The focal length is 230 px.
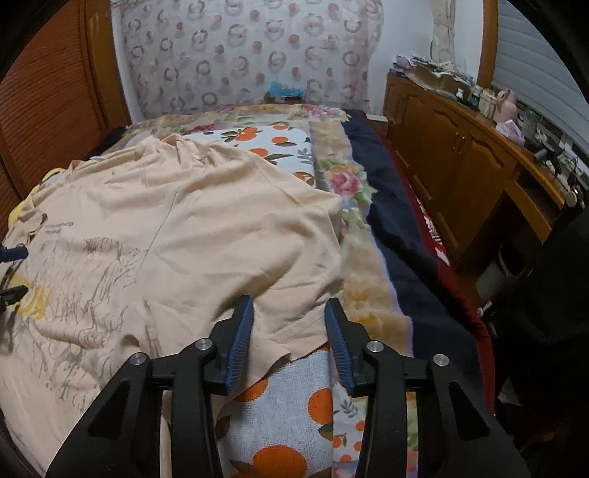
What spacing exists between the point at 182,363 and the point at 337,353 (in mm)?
62

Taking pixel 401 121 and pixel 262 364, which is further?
pixel 401 121

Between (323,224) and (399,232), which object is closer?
(323,224)

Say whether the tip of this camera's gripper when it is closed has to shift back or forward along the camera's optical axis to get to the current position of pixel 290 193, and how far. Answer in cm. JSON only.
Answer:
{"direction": "forward", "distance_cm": 5.2}

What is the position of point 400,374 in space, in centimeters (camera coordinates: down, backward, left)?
(4.4, -6.0, -3.8)

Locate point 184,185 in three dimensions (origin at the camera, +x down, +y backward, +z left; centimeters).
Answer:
(-5.6, -19.6, 10.0)

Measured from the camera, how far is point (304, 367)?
105mm

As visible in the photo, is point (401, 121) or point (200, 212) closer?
point (200, 212)

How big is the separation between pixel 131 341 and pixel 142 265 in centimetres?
6.2

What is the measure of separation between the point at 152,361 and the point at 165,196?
6.60 inches

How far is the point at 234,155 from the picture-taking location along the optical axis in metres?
0.21

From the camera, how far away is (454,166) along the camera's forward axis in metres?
0.93

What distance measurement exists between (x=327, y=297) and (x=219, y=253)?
0.07 meters

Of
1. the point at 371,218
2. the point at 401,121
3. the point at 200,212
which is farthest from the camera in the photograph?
the point at 401,121

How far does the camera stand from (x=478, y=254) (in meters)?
0.93

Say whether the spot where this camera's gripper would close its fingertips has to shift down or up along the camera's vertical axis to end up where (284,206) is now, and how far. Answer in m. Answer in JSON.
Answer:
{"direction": "up", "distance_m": 0.065}

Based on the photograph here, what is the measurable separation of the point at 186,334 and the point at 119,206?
0.592 feet

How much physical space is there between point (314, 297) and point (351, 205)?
511mm

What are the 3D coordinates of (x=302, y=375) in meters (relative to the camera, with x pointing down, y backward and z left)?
(0.068, -0.102, -0.007)

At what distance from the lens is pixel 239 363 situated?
8.1 centimetres

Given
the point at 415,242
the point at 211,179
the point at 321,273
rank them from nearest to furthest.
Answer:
the point at 321,273 < the point at 211,179 < the point at 415,242

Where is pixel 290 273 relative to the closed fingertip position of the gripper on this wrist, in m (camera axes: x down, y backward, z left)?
(-0.019, -0.004, 0.000)

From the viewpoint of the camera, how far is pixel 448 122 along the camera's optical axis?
2.926 ft

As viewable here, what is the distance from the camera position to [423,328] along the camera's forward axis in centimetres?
34.5

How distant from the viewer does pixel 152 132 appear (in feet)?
3.40

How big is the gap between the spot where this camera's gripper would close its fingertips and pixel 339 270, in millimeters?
36

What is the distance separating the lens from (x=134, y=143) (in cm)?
92.5
